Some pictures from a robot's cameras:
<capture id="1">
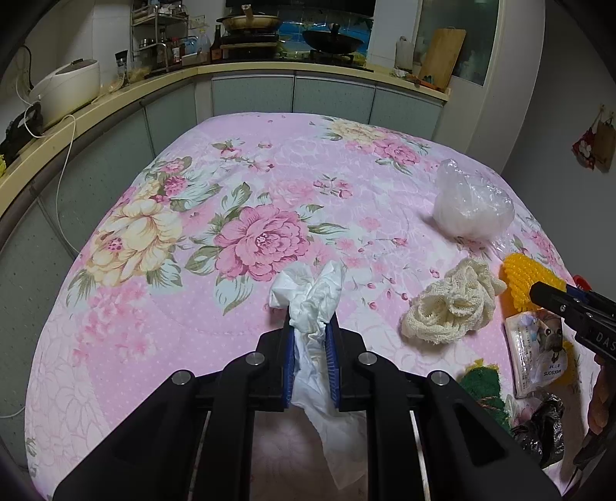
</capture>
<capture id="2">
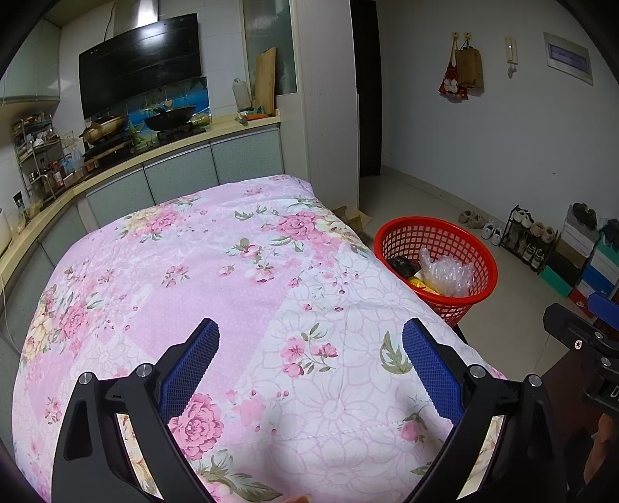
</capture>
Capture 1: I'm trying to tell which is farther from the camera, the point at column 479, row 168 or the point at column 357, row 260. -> the point at column 479, row 168
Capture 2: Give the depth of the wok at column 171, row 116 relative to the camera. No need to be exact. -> 95 cm
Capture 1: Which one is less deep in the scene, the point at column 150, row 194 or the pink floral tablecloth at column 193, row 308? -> the pink floral tablecloth at column 193, row 308
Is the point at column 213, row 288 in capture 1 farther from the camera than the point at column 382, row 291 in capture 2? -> no
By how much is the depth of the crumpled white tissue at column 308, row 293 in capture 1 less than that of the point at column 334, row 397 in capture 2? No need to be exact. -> 5 cm
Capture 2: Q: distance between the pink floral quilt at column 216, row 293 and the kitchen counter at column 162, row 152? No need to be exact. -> 104 cm
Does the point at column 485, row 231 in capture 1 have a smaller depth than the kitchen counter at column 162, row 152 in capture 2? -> yes
